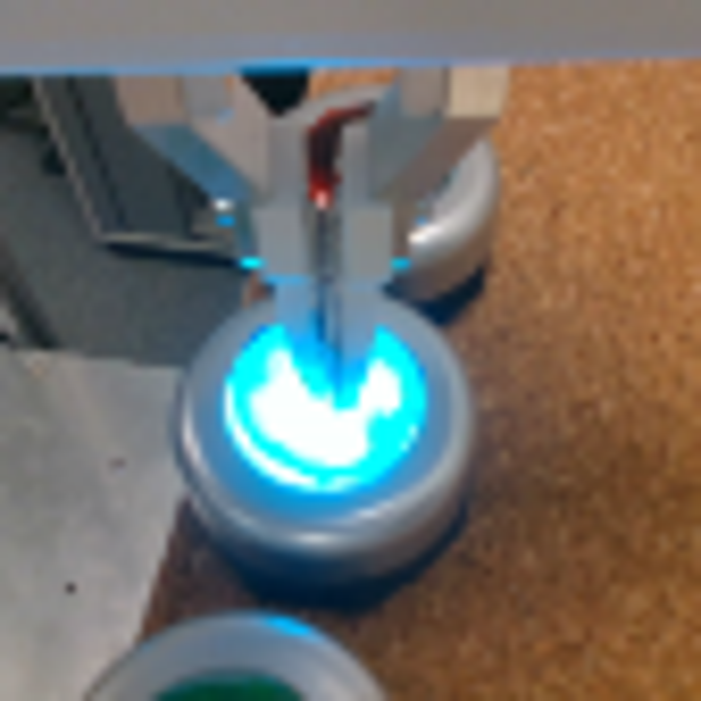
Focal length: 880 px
the point at (446, 588) depth:
21cm
camera range to the point at (579, 312):
25cm
the point at (196, 421) distance from viewpoint:
19cm
the point at (571, 529) camera depth:
21cm
distance from the point at (579, 312) to the point at (304, 488):
11cm
depth reading for the point at (112, 137):
144cm
closer to camera (the point at (304, 488) vs the point at (287, 104)):
The point at (304, 488)
